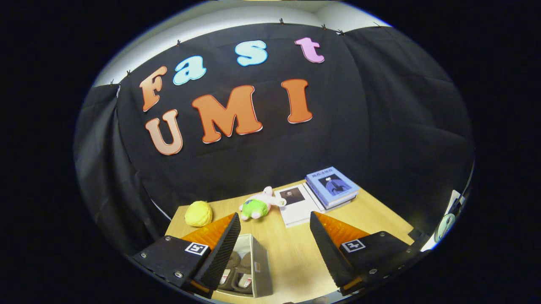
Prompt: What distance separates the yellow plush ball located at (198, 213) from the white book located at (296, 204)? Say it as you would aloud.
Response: Forty-six centimetres.

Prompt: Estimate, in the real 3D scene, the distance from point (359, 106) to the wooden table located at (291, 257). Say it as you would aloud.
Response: One hundred ten centimetres.

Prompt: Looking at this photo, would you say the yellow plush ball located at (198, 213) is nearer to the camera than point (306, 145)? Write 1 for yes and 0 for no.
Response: 1

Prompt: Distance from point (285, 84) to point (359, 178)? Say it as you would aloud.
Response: One hundred one centimetres.

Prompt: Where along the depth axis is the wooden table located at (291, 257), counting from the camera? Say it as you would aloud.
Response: Thirty-five centimetres.

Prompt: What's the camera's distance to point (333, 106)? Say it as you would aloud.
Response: Seventy-nine centimetres.

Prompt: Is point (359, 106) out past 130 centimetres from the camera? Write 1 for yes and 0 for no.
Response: 0

